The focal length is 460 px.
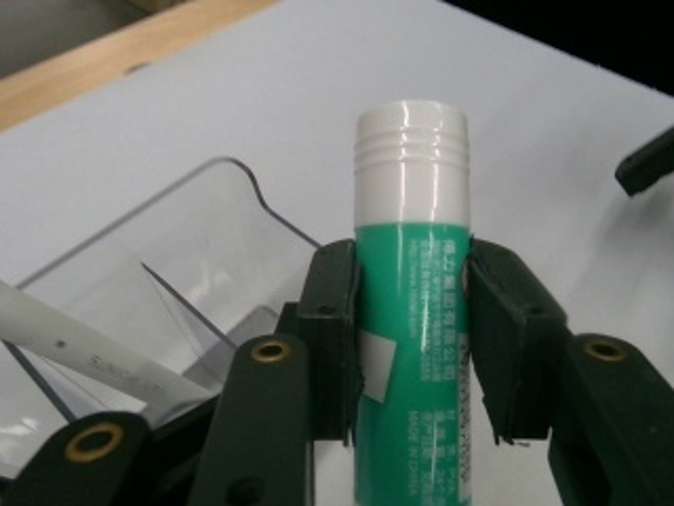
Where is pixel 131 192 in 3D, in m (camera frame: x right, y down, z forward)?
(-0.127, -0.037, 0.290)

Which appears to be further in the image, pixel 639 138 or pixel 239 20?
pixel 239 20

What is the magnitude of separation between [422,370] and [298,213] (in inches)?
8.40

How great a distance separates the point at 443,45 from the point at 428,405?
15.44 inches

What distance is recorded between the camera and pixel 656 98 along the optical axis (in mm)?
359

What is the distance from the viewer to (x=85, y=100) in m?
0.34

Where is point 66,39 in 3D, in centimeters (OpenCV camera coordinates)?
(-85.0, -67.4, 147.3)

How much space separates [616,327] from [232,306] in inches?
8.05

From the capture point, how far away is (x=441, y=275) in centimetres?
8.0

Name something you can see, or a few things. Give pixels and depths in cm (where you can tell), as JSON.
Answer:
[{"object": "clear organizer", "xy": [182, 262]}, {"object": "white pen", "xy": [32, 325], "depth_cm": 12.4}, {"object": "green glue stick", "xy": [409, 275], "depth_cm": 7.9}]

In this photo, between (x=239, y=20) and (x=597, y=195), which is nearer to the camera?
(x=597, y=195)

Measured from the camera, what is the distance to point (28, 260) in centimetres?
25.8

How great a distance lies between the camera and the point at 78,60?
0.41m

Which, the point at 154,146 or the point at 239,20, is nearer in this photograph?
the point at 154,146

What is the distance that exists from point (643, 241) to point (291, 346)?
0.28 m

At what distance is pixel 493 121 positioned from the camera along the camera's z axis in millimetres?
339

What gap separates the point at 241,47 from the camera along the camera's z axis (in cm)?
39.1

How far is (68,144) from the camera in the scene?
12.40 inches
